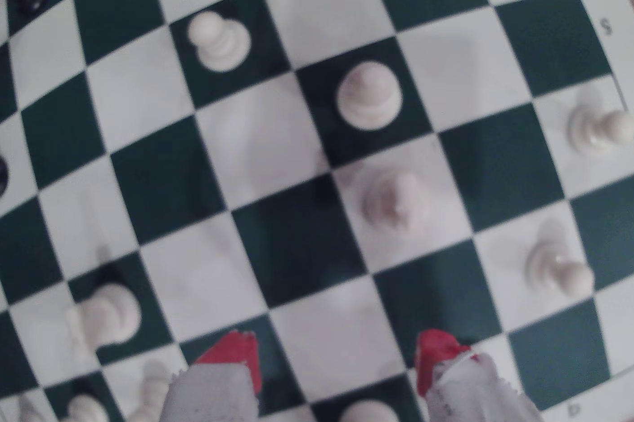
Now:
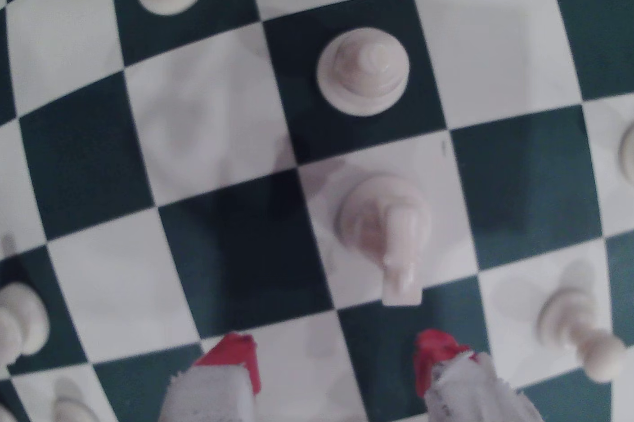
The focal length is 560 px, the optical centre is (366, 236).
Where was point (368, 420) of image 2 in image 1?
[404, 364]
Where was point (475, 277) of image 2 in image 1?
[471, 239]
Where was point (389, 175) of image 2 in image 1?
[397, 170]
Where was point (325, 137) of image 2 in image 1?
[348, 147]
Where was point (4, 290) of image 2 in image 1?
[100, 290]
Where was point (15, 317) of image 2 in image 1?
[115, 306]
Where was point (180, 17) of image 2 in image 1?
[233, 71]
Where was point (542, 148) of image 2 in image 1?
[506, 137]
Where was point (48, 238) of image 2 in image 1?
[140, 244]
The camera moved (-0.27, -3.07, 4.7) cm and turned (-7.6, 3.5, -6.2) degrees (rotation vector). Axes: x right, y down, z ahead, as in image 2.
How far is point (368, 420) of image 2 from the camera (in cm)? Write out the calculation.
Same point in image 1: (404, 364)
Lens distortion: too large to triangulate
Depth ~ 14.5 cm
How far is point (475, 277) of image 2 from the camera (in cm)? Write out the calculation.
Same point in image 1: (471, 239)
Lens distortion: small
With the camera's turn undone = (471, 239) rotated by (7.6, -3.5, 6.2) degrees = (440, 174)
Disparity in y = 174 - 277 = -103 px
Pixels from centre = 174 - 236 = -62 px
Depth = (focal length * move down - pixels from centre * move ahead) / disparity = (560 * (-3.07) - (-62) * 4.7) / (-103) = (-1719.2 - (-291.4)) / (-103) = -1427.8 / (-103) = 13.9 cm
